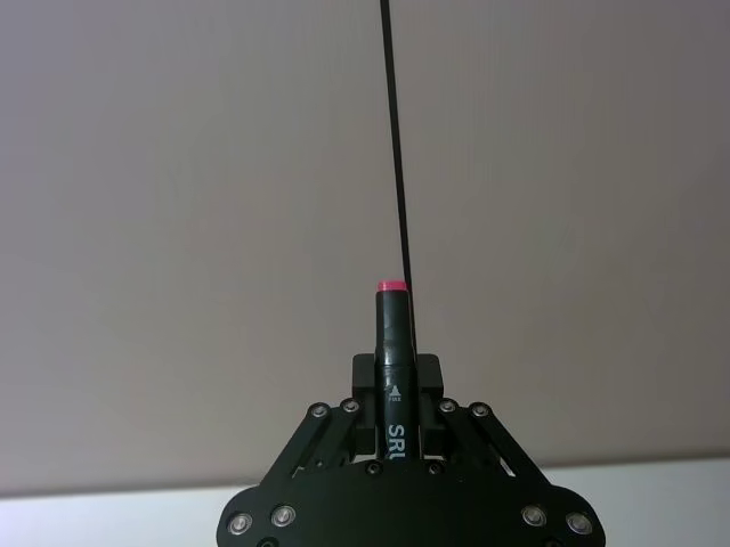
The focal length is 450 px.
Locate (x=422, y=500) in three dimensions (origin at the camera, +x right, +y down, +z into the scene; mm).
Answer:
(14, 58, 113)

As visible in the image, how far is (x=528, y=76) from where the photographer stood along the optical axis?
0.22 m

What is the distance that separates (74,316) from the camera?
0.966 feet

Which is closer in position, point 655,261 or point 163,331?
point 655,261

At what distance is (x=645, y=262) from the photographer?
266mm

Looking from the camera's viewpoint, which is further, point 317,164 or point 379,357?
point 317,164

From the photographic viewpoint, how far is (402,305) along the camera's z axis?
168 millimetres

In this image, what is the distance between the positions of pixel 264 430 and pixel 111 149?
220mm

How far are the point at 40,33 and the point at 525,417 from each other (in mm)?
371

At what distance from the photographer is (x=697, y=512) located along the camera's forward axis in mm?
306

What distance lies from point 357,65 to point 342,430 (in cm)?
17.1

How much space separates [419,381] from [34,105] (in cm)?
24.1

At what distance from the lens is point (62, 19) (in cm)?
21.3

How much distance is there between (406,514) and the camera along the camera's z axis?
110 mm

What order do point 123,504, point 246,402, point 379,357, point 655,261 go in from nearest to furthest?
point 379,357 < point 655,261 < point 246,402 < point 123,504

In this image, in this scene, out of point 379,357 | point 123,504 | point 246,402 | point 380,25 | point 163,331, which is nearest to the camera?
point 379,357

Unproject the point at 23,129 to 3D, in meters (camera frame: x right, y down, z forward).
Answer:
(-0.184, -0.077, 0.237)

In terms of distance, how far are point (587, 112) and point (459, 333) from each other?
0.15 meters

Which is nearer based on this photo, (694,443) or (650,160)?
(650,160)

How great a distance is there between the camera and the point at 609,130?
0.758 ft

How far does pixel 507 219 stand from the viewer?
256 mm

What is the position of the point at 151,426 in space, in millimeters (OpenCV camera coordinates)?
(-166, 118, 342)

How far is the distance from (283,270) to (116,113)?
122 millimetres
